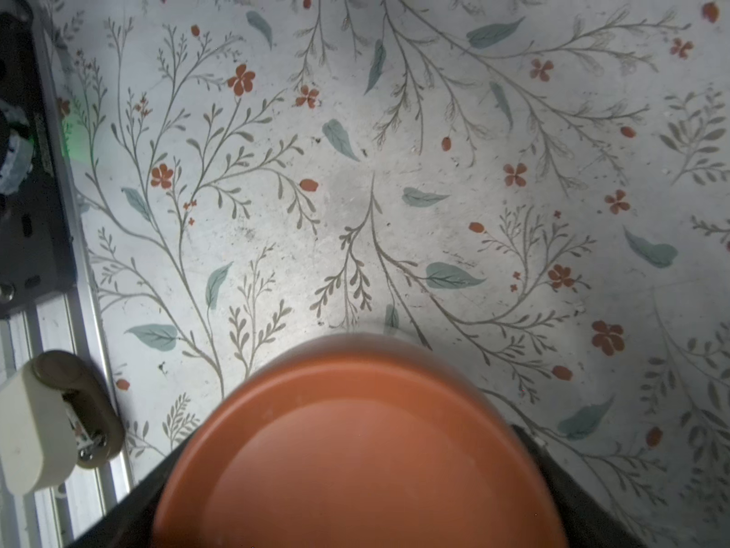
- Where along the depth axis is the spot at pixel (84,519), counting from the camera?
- ~0.173 m
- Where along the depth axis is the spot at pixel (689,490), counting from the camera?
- ~0.152 m
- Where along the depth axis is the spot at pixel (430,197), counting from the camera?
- ~0.177 m
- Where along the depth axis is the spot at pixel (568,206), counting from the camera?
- ~0.171 m
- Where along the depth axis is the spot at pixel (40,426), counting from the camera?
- ~0.143 m
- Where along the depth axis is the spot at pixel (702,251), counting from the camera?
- ~0.163 m
